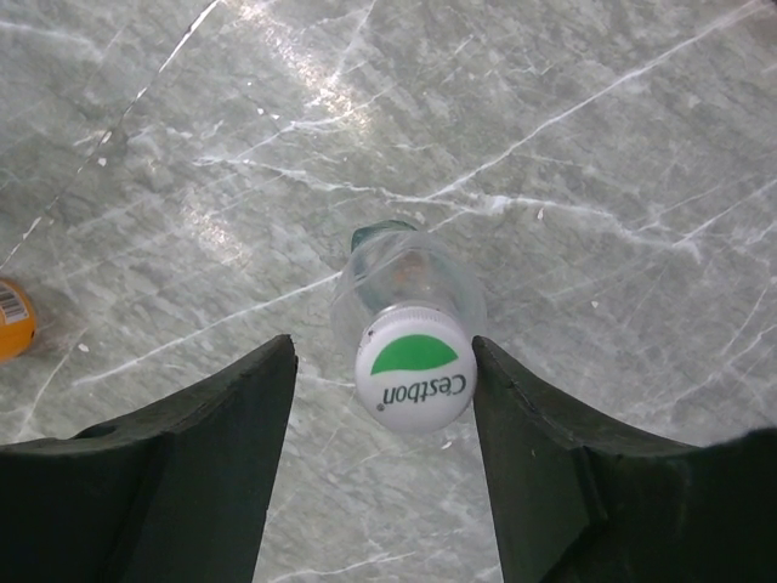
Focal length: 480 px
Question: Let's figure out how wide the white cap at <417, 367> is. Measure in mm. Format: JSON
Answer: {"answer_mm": 30}

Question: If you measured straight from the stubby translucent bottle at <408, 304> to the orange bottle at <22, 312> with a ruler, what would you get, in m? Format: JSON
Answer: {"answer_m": 0.356}

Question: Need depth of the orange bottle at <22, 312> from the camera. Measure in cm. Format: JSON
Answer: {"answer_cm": 34.7}

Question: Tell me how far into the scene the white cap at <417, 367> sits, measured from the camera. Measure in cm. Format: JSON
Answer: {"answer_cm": 12.0}

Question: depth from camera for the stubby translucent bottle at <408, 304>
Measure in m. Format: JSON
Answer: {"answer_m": 0.125}

